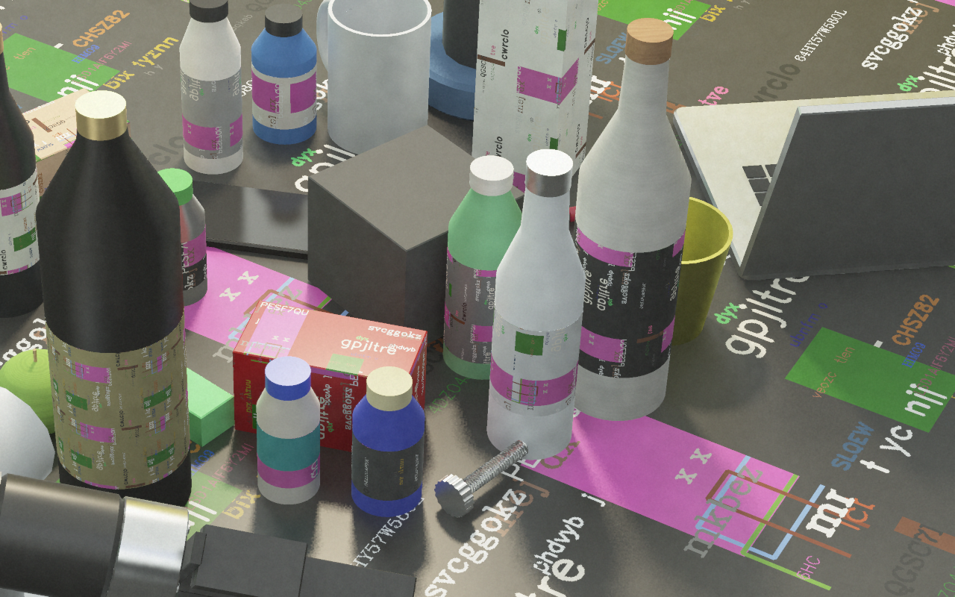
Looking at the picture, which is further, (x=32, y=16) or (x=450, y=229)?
(x=32, y=16)

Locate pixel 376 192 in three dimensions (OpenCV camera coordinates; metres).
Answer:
(-0.074, -0.077, 1.697)

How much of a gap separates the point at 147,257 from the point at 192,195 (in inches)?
11.49

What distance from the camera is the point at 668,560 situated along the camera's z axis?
1549 mm

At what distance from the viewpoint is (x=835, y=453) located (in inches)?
64.61

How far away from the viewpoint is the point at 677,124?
6.377 ft

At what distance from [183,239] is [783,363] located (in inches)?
17.69

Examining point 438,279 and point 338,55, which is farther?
point 338,55

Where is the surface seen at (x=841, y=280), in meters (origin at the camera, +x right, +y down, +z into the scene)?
(0.281, -0.014, 1.800)

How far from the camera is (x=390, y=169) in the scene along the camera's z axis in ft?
5.647

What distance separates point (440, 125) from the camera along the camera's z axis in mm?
1943

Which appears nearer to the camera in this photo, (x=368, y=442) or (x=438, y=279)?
(x=368, y=442)

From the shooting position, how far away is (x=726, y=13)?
6.905ft

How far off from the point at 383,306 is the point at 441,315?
4.4cm

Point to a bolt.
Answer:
(462, 489)

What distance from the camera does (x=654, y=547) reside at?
1559 millimetres

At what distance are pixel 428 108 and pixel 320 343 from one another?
416 mm

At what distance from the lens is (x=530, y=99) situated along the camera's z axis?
5.950 ft
